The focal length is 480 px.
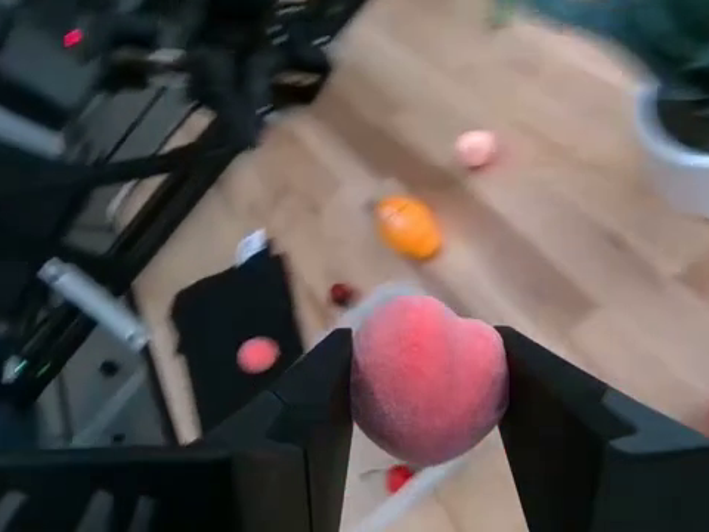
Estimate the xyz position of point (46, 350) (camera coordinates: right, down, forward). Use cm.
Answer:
(-46.4, 12.9, 74.5)

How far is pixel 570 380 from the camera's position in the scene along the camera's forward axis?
0.247 ft

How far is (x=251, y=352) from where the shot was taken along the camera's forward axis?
1.535ft

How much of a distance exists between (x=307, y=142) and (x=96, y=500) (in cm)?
55.6

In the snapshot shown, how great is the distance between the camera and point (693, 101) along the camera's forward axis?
233 mm

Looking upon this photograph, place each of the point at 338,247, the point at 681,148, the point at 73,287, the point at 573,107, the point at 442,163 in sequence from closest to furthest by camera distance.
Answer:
the point at 681,148
the point at 573,107
the point at 442,163
the point at 338,247
the point at 73,287

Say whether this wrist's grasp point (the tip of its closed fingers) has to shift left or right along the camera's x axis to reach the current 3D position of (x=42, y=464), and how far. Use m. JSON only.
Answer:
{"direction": "left", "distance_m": 0.040}

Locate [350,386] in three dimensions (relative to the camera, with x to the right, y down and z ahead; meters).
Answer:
(-0.001, 0.023, 0.091)

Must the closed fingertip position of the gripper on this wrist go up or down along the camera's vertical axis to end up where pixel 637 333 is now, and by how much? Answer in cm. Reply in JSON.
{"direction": "down", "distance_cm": 2.6}

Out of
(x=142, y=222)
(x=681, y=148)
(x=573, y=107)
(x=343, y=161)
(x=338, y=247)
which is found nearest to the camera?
(x=681, y=148)

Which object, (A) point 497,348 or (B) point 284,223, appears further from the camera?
(B) point 284,223

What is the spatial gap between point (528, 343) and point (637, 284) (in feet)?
0.91

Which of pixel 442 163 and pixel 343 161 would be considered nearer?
pixel 442 163

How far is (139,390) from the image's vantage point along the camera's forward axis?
603mm

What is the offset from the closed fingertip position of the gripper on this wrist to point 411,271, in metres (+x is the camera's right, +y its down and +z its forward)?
(0.035, -0.014, 0.321)

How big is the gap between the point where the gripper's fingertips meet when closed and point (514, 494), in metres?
0.27

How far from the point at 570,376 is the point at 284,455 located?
4.9 cm

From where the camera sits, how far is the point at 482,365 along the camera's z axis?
0.09 meters

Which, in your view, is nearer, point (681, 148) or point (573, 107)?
point (681, 148)

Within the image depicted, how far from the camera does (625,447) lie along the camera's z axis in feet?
0.18

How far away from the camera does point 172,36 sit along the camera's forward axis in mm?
377

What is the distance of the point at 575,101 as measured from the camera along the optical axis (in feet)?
1.27

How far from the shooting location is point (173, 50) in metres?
0.38

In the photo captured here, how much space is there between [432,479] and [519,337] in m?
0.30

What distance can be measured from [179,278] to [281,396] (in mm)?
596

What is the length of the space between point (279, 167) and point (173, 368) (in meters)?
0.27

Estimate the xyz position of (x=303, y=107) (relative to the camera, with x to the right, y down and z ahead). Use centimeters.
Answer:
(-6.1, -19.4, 59.3)
